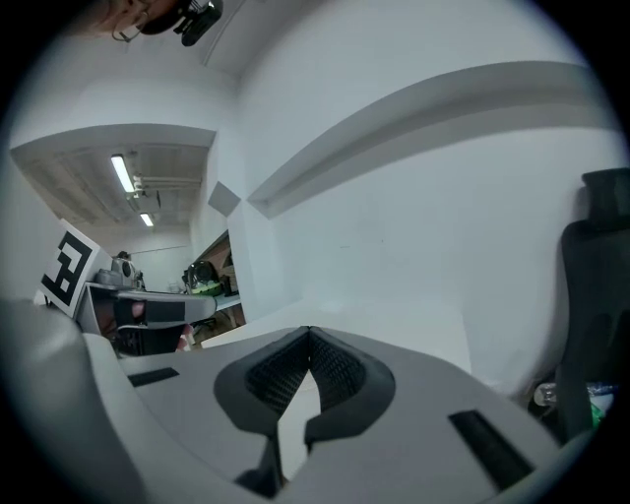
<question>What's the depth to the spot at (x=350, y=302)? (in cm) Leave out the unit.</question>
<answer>68.0</answer>
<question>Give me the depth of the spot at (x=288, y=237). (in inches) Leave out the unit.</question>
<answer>36.8</answer>
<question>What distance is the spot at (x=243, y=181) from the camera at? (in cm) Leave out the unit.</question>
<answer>94.6</answer>
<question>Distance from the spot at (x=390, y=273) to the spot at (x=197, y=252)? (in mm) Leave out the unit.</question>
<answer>4784</answer>
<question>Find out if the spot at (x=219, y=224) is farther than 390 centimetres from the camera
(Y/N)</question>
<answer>N.</answer>
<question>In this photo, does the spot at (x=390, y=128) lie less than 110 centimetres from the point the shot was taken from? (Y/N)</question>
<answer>Y.</answer>
